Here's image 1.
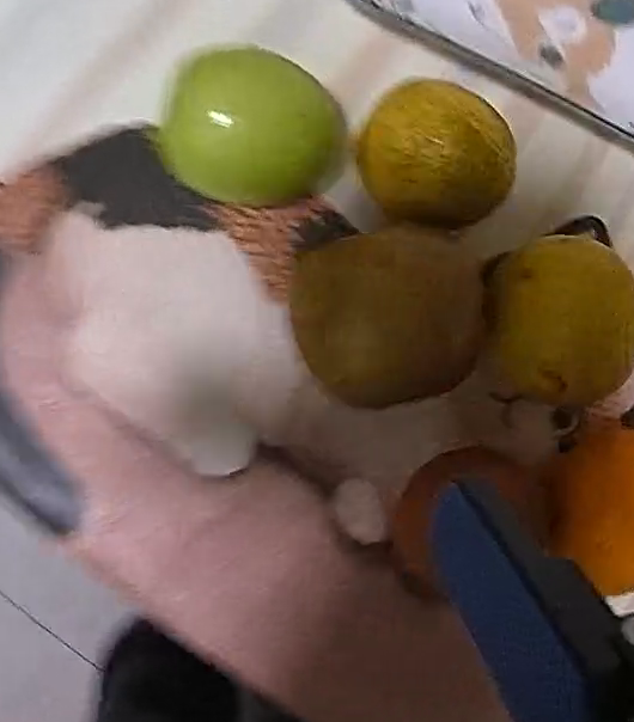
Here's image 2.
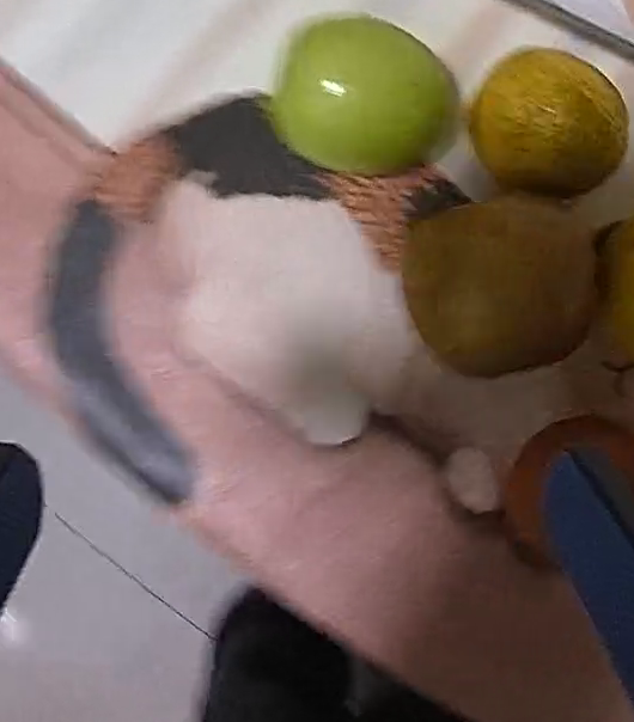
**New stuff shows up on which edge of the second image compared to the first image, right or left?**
Left

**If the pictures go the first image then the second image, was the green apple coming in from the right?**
No

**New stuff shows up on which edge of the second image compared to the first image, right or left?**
Left

